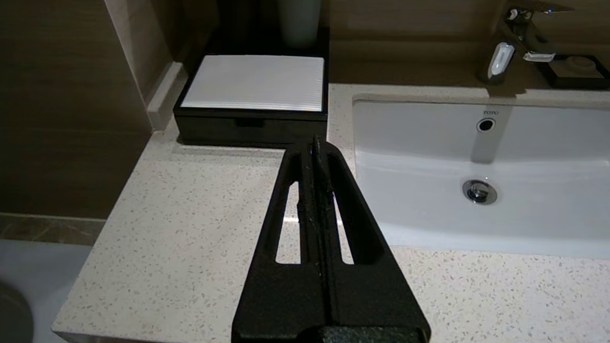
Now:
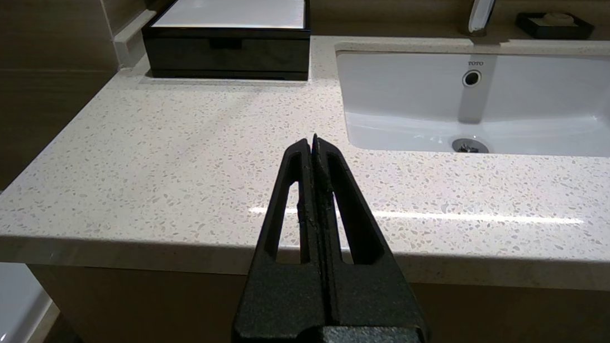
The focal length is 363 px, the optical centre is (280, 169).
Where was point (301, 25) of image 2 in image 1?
[319, 102]
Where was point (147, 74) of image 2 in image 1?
[178, 139]
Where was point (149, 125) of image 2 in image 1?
[184, 210]
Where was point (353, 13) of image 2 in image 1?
[372, 53]
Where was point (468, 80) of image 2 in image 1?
[482, 126]
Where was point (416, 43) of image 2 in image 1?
[432, 93]
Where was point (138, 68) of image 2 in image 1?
[169, 131]
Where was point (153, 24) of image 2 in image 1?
[182, 103]
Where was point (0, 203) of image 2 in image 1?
[72, 298]
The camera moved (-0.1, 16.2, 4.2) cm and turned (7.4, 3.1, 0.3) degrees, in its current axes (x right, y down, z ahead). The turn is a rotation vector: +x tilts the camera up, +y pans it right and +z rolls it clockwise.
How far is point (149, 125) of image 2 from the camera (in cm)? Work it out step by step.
Same point in image 1: (184, 210)
Lens distortion: small
Corrected for the turn = (184, 210) rotated by (-7.4, -3.1, -0.3) degrees = (160, 260)
Disparity in y = 260 - 125 = 135 px
Pixels from centre = 260 - 169 = 91 px
Depth = (focal length · move down - pixels from centre · move ahead) / disparity = (363 · 16.2 - 91 · 4.2) / 135 = (5880.6 - 382.2) / 135 = 5498.4 / 135 = 40.7 cm
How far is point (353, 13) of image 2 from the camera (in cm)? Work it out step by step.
Same point in image 1: (372, 53)
Lens distortion: small
Corrected for the turn = (372, 53) rotated by (-7.4, -3.1, -0.3) degrees = (348, 104)
Disparity in y = 104 - 13 = 91 px
Pixels from centre = 104 - 169 = -65 px
Depth = (focal length · move down - pixels from centre · move ahead) / disparity = (363 · 16.2 - (-65) · 4.2) / 91 = (5880.6 - (-273)) / 91 = 6153.6 / 91 = 67.6 cm
